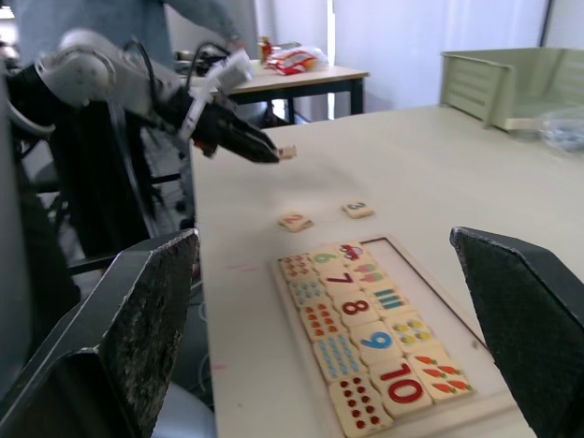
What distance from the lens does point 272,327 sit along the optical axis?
0.29 meters

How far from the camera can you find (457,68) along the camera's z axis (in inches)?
29.44

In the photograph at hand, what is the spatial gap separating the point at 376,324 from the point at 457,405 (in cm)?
7.5

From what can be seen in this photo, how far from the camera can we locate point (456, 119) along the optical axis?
73.1 centimetres

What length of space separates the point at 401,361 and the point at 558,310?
0.20 m

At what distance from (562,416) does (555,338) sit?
0.043 ft

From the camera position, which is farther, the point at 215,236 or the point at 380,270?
the point at 215,236

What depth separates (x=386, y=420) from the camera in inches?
8.19

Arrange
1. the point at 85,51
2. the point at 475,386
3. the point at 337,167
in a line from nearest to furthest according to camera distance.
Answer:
the point at 475,386 < the point at 85,51 < the point at 337,167

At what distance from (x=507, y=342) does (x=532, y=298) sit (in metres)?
0.01

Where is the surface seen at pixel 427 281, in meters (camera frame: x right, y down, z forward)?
(0.116, 0.053, 0.313)

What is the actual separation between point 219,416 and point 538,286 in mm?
213

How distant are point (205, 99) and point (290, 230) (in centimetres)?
18.1

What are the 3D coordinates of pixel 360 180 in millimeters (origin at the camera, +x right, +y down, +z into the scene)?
(96, -55, 513)

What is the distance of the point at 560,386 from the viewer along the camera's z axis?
6.3 cm

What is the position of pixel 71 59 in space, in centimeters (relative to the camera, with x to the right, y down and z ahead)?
(-22.3, -16.2, 36.0)

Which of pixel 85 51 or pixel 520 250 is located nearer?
pixel 520 250

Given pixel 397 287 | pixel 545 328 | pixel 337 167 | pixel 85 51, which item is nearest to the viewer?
pixel 545 328

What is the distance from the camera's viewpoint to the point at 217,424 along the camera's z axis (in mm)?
221

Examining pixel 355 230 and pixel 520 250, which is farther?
pixel 355 230

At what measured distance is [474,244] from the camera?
0.305 feet

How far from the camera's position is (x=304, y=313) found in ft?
0.95

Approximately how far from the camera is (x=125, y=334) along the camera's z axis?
62mm
